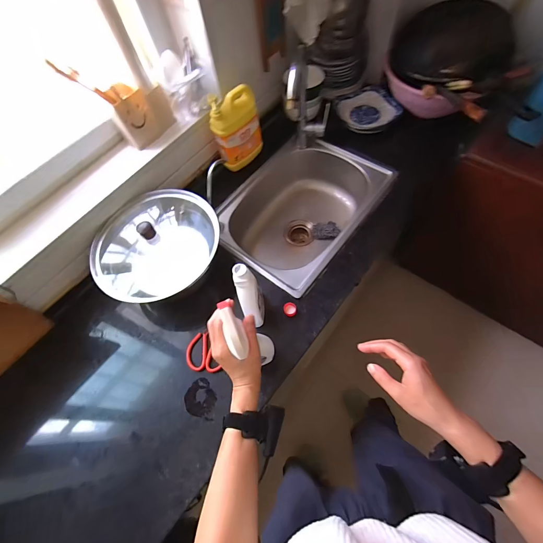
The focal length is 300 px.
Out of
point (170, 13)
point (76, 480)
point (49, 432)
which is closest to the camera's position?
point (76, 480)

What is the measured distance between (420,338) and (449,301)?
227mm

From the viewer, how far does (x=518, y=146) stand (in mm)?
909

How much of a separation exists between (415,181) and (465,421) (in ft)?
4.103

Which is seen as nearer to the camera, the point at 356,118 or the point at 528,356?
the point at 356,118

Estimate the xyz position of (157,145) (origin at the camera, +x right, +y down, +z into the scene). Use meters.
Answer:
(-0.314, -0.349, 0.831)

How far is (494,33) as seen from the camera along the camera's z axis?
0.742 metres

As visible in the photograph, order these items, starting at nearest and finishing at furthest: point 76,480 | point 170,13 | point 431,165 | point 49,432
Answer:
1. point 76,480
2. point 170,13
3. point 431,165
4. point 49,432

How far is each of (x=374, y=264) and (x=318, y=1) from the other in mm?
1155

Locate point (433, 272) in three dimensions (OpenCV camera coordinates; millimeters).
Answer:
(756, 6, 1402)

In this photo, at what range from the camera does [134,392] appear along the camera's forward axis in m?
1.669

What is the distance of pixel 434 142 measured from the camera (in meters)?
1.234

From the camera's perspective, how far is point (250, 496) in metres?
0.385

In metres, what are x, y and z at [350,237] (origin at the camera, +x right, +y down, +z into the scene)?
(0.215, -0.092, 0.822)

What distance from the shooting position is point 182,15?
724 mm

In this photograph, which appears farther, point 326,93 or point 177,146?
point 326,93

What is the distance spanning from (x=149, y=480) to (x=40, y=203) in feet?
2.278

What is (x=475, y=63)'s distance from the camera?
2.591 feet

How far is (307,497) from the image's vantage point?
0.472 meters

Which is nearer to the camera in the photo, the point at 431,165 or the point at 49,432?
the point at 431,165

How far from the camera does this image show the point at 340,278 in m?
0.795

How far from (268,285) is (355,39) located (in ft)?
2.563

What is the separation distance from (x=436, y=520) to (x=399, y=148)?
143.0cm
